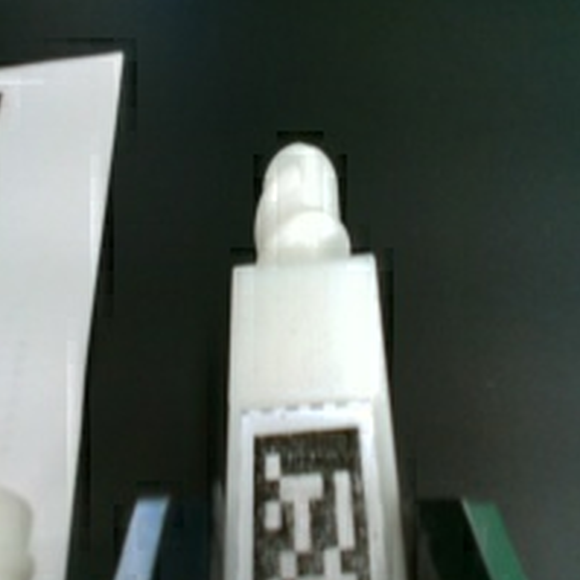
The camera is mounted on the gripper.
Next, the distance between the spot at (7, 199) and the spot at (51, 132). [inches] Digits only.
0.9
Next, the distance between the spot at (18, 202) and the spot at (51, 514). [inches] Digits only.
2.9
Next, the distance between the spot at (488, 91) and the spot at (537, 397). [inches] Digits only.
3.0
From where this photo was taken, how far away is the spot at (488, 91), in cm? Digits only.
18.5
